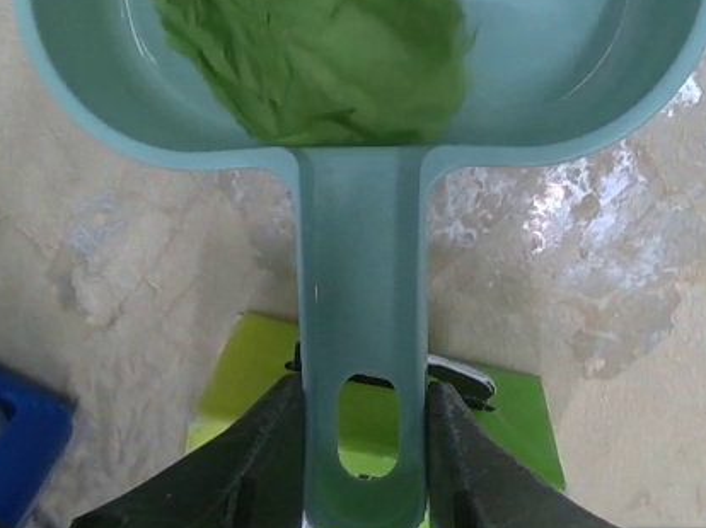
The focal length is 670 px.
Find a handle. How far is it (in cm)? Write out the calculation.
Pixel: (362, 195)
Edge pixels: (302, 351), (425, 349)
Apparent span = sqrt((425 - 302)**2 + (351 - 349)**2) = 123 px
Real span ~ 2.5 cm
Depth = focal length * real span / apparent span = 670 * 2.5 / 123 = 13.6 cm
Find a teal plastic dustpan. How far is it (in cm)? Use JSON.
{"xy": [585, 50], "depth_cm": 15.2}
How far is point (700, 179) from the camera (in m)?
0.183
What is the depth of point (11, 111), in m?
0.183
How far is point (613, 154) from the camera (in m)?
0.181
